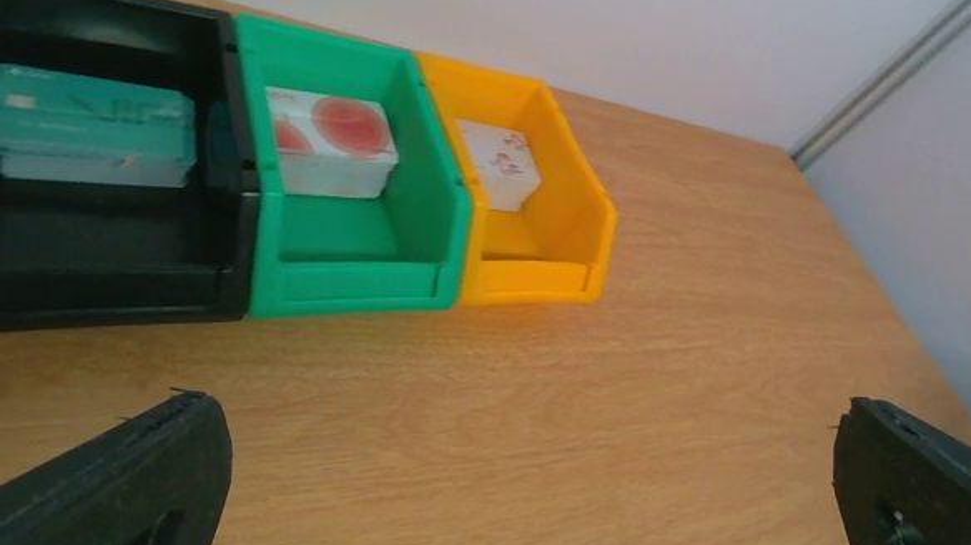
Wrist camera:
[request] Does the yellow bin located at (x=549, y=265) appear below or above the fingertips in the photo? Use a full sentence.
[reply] The yellow bin located at (x=549, y=265) appears above the fingertips in the photo.
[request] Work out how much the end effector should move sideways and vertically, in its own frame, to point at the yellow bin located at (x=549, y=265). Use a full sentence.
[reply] To center the yellow bin located at (x=549, y=265) on the tool axis, the gripper moves 1.0 centimeters to the right and 15.5 centimeters down.
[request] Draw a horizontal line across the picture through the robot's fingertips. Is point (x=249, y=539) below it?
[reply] Yes.
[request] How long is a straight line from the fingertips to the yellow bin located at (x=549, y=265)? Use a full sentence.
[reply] Right now, the yellow bin located at (x=549, y=265) is 34.0 centimeters from the gripper tips.
